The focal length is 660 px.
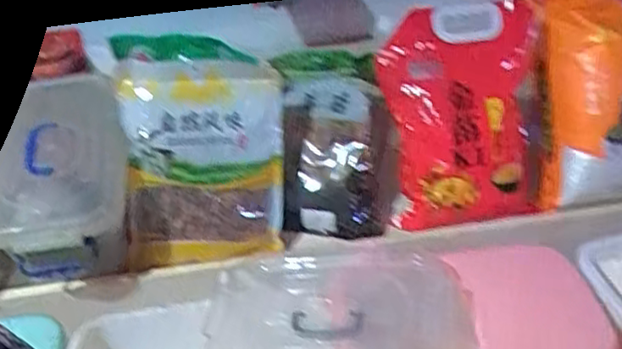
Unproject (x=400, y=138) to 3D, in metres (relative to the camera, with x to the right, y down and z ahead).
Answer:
(0.153, -0.062, 1.136)

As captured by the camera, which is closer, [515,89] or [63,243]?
[63,243]

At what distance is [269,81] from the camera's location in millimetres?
1074

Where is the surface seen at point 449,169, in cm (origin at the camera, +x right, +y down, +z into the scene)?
(23.7, -0.8, 113.3)

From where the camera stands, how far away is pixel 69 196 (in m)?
0.972

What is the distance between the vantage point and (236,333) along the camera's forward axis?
902 millimetres

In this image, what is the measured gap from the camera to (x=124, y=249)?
1.056 m

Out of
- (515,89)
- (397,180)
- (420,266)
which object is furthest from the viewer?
(515,89)

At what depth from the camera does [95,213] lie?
36.44 inches

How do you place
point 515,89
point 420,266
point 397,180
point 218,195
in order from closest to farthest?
point 420,266
point 218,195
point 397,180
point 515,89

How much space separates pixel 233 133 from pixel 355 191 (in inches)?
9.14

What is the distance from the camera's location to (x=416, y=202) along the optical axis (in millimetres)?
1114

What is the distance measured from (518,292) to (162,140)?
0.590 meters

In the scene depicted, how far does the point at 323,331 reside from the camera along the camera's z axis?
86.7 centimetres

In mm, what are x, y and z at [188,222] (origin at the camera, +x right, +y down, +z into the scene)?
(-192, 75, 1040)

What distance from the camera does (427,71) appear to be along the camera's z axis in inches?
43.30

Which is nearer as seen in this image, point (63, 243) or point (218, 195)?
point (63, 243)

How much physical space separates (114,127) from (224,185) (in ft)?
0.618

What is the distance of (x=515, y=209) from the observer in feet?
3.783

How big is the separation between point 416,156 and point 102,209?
54.1 centimetres

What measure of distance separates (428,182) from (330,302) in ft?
0.921

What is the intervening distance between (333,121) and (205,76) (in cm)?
25.4

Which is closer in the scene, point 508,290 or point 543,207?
point 508,290
